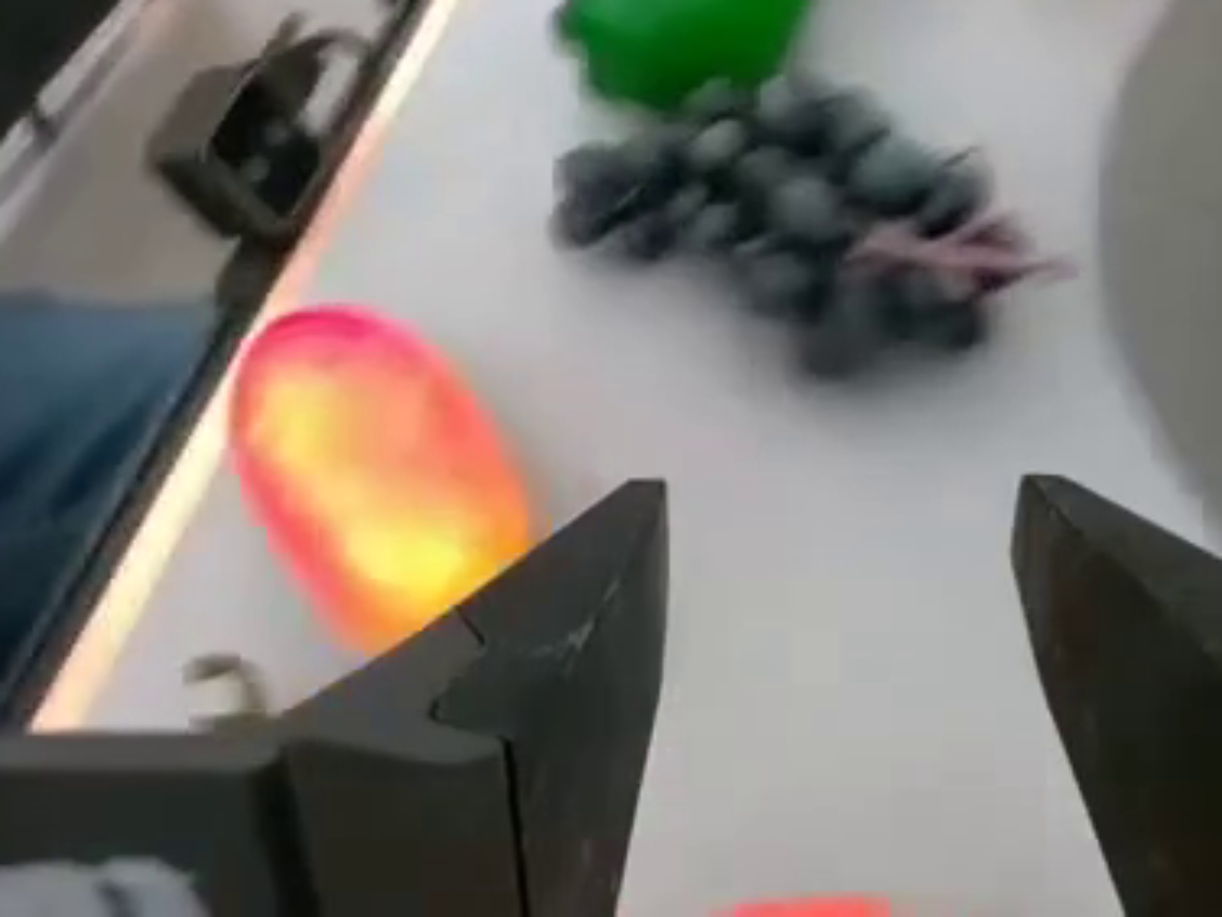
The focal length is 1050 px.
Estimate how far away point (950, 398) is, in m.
0.27
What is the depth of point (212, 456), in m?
0.32
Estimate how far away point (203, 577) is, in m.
0.29
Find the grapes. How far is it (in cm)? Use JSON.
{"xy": [784, 252], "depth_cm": 26.4}
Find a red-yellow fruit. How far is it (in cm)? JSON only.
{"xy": [368, 466], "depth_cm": 23.4}
